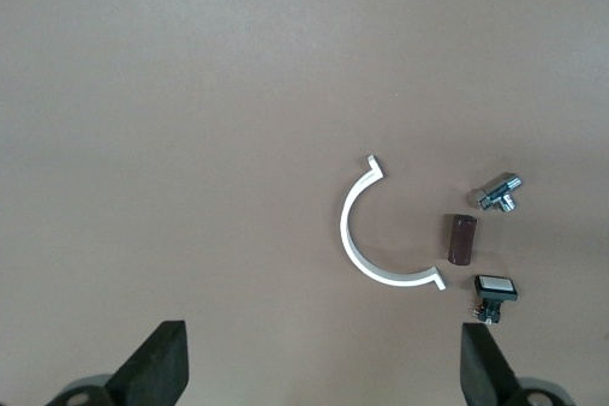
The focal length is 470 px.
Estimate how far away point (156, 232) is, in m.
0.643
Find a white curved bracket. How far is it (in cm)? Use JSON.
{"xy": [375, 174], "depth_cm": 58.6}
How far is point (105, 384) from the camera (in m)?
0.114
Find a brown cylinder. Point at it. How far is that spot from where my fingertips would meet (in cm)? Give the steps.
Where the fingertips would meet: at (324, 349), depth ≈ 16.4 cm
Brown cylinder: at (463, 228), depth ≈ 59.0 cm
Forward = object depth − fingertip depth = 59.0 − 16.4 = 42.6 cm
Right of the fingertips ≈ 14.9 cm
Down from the fingertips ≈ 0.8 cm
Total distance = √(forward² + right² + down²) = √(42.6² + 14.9² + 0.8²) = 45.1 cm
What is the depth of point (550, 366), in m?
0.653
